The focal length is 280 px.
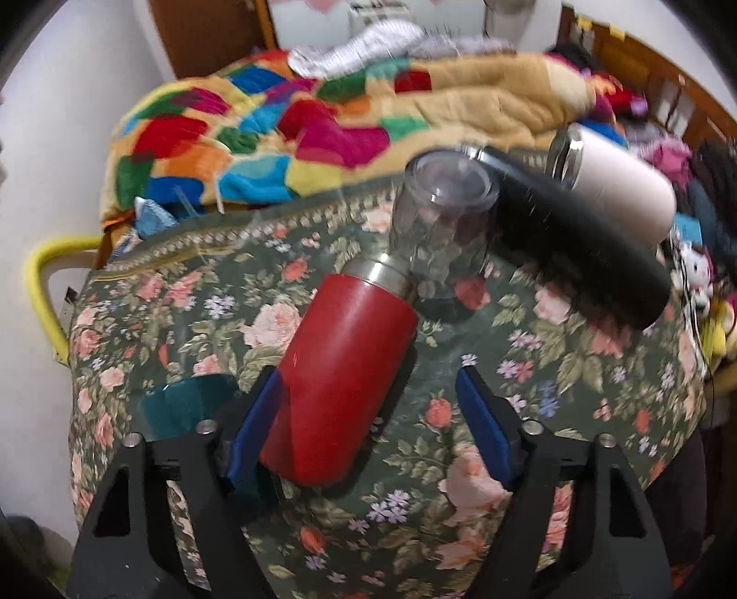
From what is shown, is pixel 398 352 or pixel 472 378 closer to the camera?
pixel 472 378

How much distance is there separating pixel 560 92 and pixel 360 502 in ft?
2.402

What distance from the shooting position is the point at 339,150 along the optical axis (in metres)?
0.386

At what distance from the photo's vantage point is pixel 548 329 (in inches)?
7.08

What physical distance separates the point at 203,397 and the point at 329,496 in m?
0.100

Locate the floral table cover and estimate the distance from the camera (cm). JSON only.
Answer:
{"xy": [184, 303], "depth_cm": 22.0}

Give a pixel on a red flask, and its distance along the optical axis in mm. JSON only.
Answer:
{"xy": [343, 377], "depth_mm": 127}

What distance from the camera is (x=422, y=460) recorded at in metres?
0.154

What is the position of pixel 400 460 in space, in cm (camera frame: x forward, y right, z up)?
(15.6, 1.9, -10.2)

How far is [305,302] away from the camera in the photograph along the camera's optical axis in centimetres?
20.7

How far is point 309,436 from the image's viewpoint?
117mm

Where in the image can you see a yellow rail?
(38, 288)

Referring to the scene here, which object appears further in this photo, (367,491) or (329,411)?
(367,491)

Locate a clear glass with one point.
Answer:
(441, 230)

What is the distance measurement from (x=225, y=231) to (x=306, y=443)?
34.3 centimetres

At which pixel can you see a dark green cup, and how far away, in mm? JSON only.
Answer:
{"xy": [184, 406], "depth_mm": 117}

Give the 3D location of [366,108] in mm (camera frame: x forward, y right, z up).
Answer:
(468, -5, 371)

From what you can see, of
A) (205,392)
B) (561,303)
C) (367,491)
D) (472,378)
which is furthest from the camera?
(561,303)

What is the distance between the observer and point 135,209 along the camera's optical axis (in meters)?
0.391

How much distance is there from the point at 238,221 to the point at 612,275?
0.436m

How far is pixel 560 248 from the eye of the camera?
166 millimetres

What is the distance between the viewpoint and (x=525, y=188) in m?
0.164
